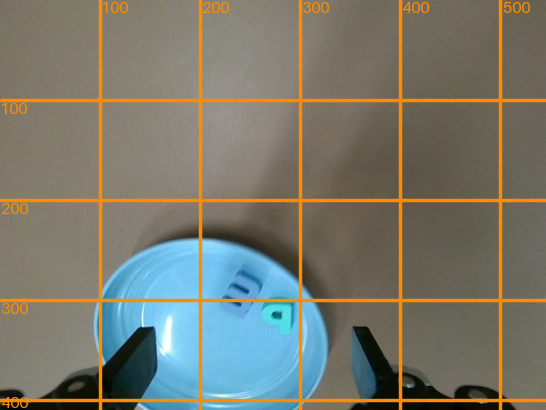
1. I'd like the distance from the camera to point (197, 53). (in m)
0.227 m.
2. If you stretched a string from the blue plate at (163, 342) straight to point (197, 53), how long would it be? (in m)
0.242 m.
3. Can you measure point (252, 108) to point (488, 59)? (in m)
0.160 m.
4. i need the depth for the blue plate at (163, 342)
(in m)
0.296 m.
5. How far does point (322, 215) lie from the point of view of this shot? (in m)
0.256 m.
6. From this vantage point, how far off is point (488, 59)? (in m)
0.216 m.
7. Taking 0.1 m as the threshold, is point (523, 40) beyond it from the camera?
Yes.
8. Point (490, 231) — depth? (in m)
0.251 m.
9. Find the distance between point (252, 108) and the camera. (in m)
0.236 m.
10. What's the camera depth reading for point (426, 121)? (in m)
0.230 m.
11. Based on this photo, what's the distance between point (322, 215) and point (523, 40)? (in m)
0.174 m.
